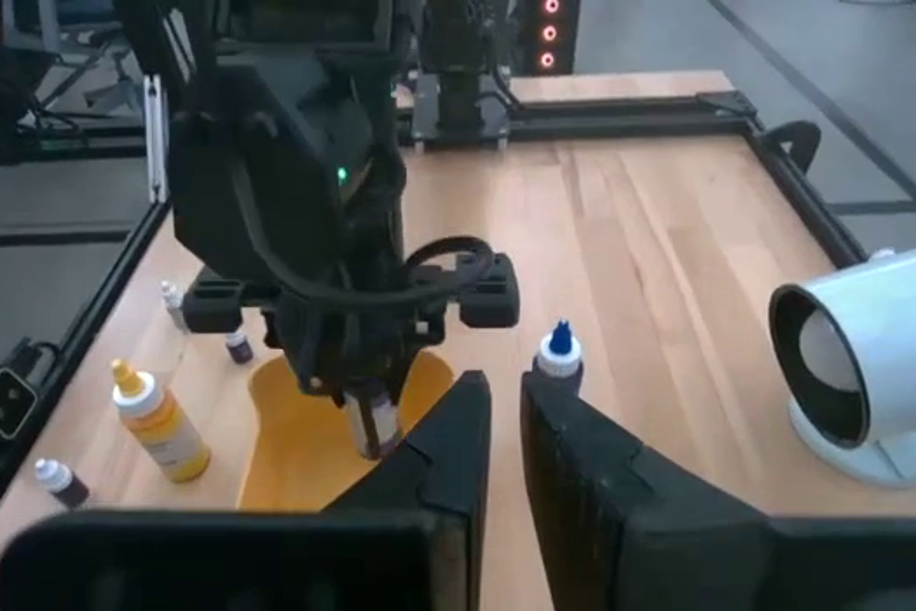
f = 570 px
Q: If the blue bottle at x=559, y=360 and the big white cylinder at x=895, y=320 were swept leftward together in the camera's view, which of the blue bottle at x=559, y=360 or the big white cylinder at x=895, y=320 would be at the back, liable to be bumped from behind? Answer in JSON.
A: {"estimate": "the big white cylinder"}
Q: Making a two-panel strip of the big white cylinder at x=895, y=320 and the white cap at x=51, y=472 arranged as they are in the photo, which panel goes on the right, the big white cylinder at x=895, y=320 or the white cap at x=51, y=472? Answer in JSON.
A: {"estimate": "the big white cylinder"}
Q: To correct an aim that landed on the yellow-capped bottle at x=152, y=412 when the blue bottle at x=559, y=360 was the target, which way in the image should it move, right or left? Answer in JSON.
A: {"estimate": "right"}
